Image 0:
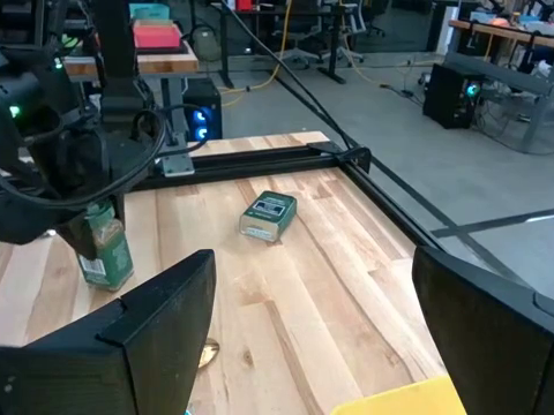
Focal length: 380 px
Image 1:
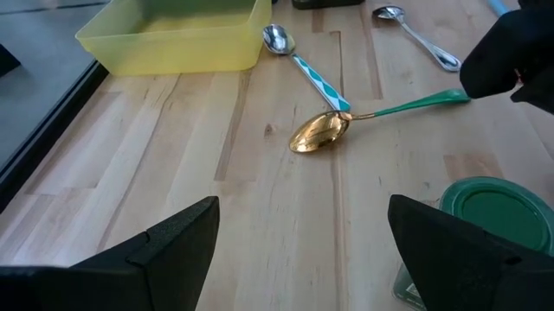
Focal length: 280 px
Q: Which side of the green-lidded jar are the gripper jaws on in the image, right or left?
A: left
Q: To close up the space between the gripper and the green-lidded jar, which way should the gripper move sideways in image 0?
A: left
